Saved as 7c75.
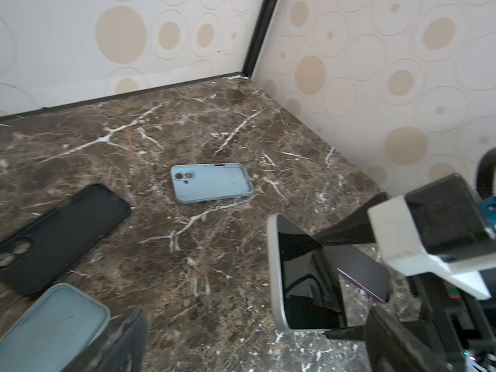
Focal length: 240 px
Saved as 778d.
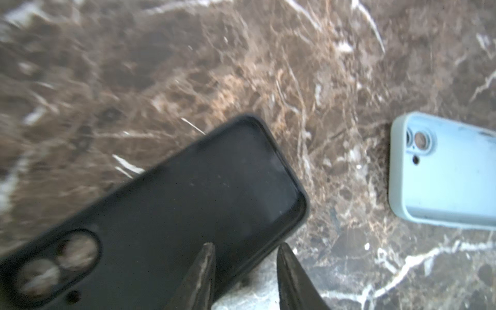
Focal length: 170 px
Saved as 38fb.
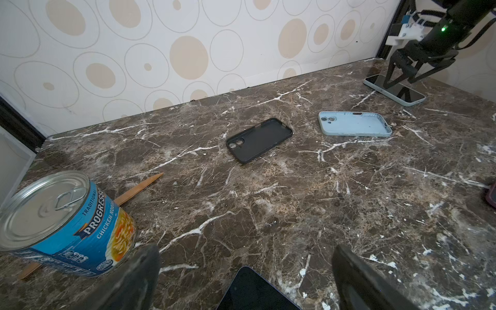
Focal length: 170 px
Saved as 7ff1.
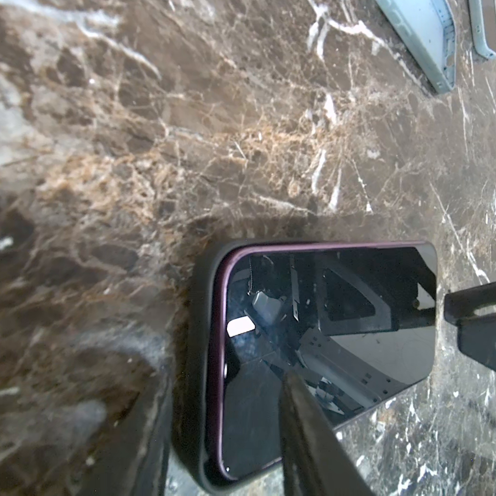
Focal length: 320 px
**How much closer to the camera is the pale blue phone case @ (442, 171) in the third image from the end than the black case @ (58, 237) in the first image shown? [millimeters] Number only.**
167

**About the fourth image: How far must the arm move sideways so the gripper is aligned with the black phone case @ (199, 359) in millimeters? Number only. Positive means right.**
-7

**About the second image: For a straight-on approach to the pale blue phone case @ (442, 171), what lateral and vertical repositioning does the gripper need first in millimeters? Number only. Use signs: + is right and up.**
[159, 15]

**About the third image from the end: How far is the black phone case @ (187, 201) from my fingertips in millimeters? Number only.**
42

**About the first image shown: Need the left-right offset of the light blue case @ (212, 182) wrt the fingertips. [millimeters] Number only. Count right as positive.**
-76

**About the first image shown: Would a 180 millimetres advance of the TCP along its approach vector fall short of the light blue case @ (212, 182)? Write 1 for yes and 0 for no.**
1

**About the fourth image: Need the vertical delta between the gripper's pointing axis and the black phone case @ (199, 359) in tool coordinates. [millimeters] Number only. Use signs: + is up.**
4

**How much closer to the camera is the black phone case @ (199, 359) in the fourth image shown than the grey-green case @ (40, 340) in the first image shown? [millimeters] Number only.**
145

